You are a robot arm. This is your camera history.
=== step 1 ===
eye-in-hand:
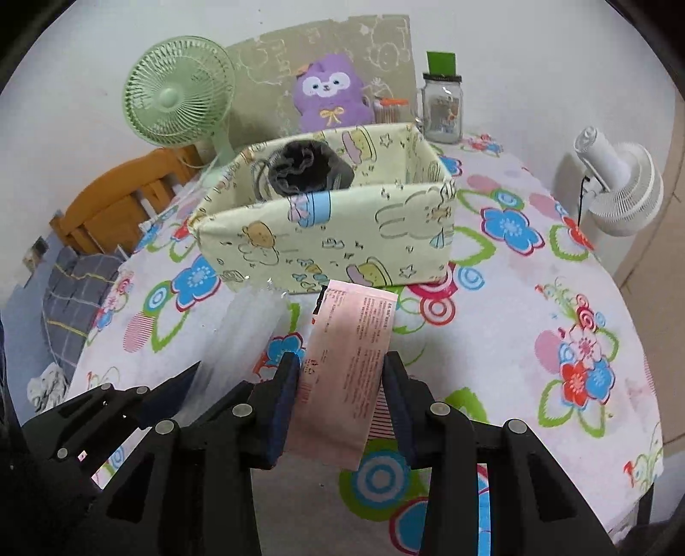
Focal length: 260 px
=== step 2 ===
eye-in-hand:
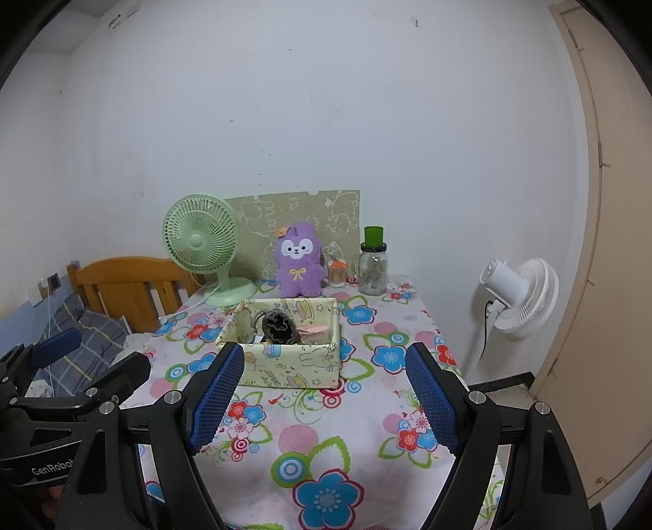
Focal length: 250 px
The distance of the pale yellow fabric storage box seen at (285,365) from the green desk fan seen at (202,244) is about 38.2 centimetres.
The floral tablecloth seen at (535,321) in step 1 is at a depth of 17.9 centimetres.
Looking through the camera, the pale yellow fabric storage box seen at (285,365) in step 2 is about 36.8 centimetres away.
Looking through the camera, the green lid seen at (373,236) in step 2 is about 64.5 centimetres away.
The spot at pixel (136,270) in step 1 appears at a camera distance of 32.9 centimetres.
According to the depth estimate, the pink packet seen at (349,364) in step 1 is 11.8 centimetres from the camera.
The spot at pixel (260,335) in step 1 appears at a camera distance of 14.2 centimetres.
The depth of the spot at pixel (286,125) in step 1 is 52.1 centimetres.
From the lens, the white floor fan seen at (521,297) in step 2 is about 60.4 centimetres away.
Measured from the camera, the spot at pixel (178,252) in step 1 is 33.0 centimetres away.
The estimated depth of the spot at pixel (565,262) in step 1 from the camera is 20.8 centimetres.
